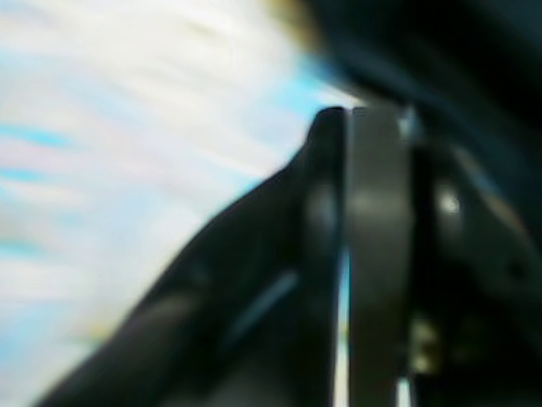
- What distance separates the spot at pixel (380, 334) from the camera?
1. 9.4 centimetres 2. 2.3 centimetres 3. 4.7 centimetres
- 1
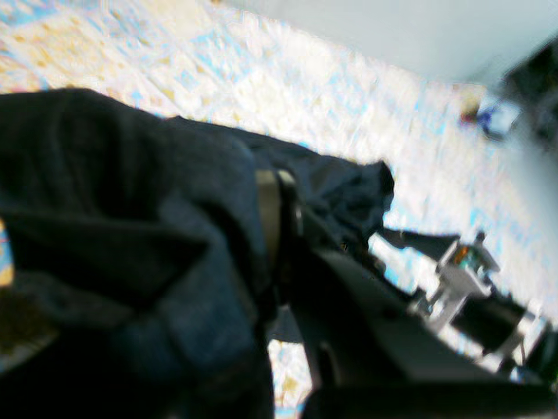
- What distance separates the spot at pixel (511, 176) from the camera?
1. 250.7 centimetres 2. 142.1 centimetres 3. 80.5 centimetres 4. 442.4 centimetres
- 3
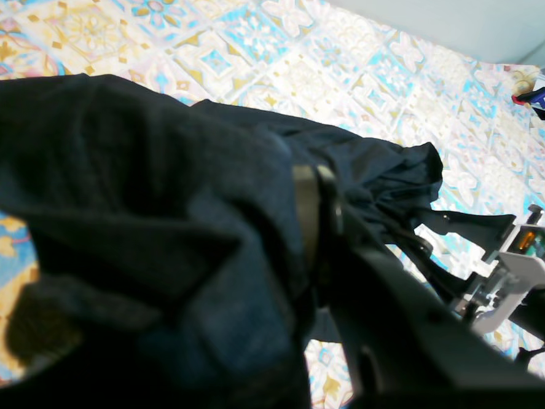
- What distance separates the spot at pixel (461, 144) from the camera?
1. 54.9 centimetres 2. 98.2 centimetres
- 1
